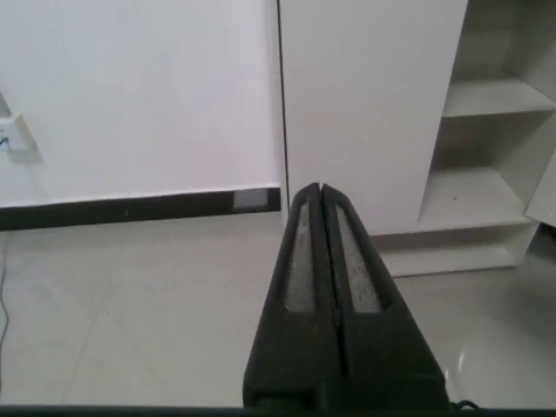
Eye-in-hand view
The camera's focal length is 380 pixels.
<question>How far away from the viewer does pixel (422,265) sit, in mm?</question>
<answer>Around 689 millimetres.</answer>
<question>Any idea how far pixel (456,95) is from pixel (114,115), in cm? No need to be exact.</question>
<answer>That's roughly 58 centimetres.</answer>
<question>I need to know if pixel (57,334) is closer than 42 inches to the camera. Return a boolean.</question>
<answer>true</answer>
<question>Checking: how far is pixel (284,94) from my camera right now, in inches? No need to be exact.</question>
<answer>Looks like 18 inches.</answer>
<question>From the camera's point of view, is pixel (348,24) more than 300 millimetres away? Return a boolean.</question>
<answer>true</answer>
